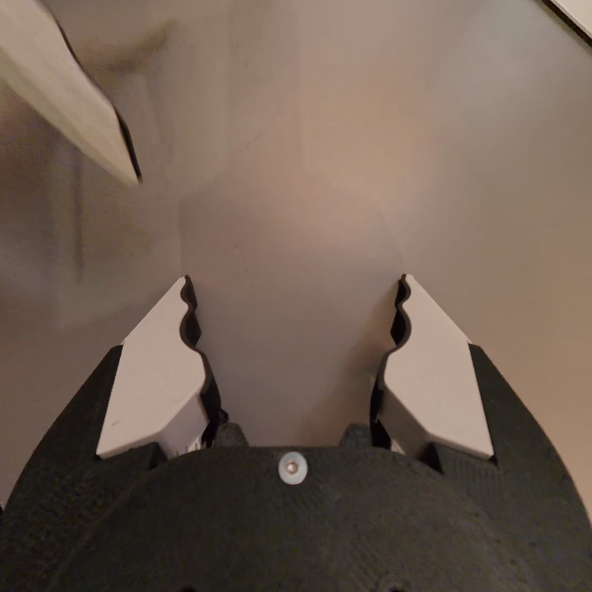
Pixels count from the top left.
**Question:** How far off is the point at (271, 270) from whoever took this picture? Give it in inches. A rough figure will do. Spell it out.
**Answer:** Six inches.

**Question:** The point at (202, 412) is less than 6.3 inches from camera, true?
**Answer:** Yes.

**Question:** Between the point at (477, 350) and the point at (125, 105), which is further from where the shot was taken?
**Answer:** The point at (125, 105).

